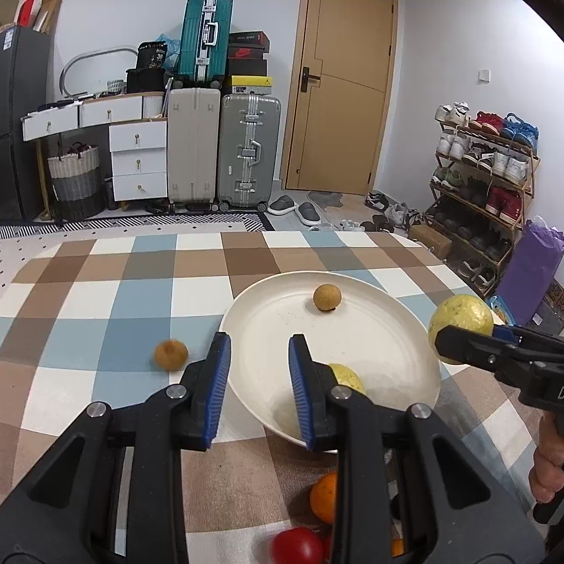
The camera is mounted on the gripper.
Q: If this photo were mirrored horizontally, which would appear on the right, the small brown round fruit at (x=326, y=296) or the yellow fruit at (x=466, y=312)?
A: The small brown round fruit
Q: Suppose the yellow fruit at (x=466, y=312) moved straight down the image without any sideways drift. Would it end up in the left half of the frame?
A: No
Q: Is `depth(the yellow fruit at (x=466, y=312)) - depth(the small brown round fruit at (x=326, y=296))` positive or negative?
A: Negative
